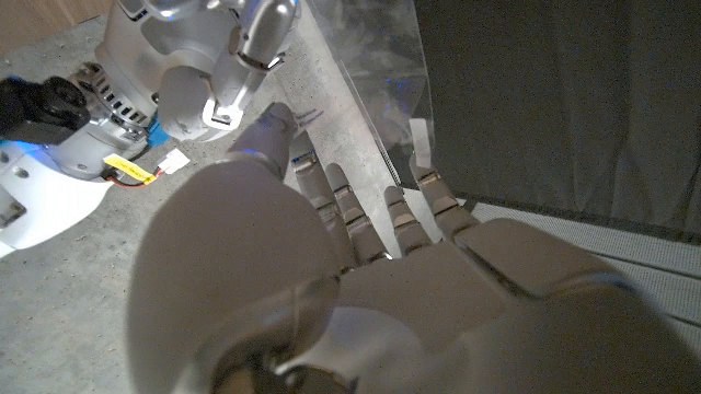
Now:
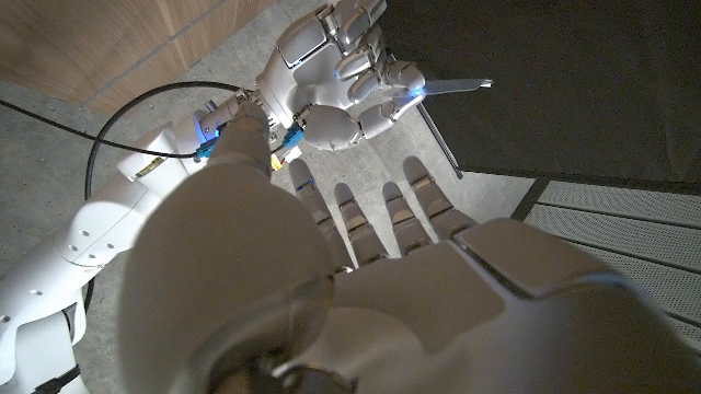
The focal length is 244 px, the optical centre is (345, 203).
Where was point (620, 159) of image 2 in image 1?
[538, 187]
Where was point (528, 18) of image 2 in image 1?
[469, 43]
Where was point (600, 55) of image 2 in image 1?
[528, 89]
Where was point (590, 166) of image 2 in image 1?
[514, 192]
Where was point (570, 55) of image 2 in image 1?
[503, 85]
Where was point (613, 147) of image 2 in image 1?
[533, 176]
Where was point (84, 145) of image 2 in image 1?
out of view
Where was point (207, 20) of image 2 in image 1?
out of view
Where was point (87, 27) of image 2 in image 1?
out of view
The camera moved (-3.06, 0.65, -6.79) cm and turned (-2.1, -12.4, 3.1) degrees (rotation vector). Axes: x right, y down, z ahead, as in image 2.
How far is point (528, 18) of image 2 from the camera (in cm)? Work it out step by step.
Match in image 1: (469, 43)
Lens distortion: small, but non-square pixels can throw off triangulation
Depth ~ 51.6 cm
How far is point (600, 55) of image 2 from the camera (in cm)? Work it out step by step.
Match in image 1: (528, 89)
Lens distortion: small, but non-square pixels can throw off triangulation
Depth ~ 47.2 cm
